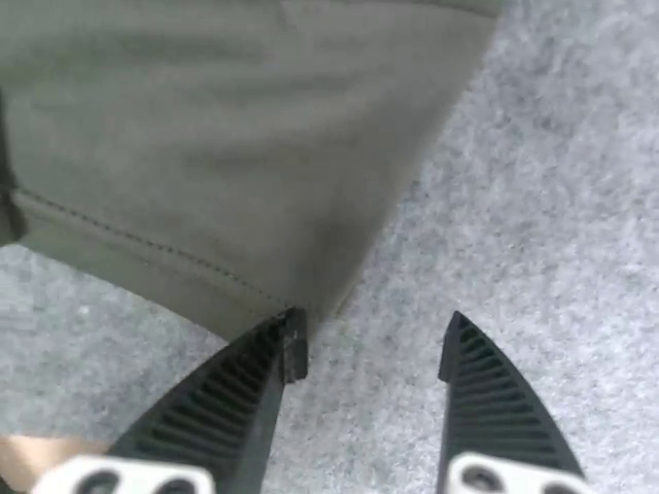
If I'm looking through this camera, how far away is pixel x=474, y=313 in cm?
14.7 cm.

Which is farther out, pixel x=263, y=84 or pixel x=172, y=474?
Pixel x=263, y=84.

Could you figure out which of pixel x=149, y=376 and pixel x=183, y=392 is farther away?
Pixel x=149, y=376.

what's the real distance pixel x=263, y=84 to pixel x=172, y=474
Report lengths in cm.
8.5 cm.

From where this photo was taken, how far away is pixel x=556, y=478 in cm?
7.4 cm.

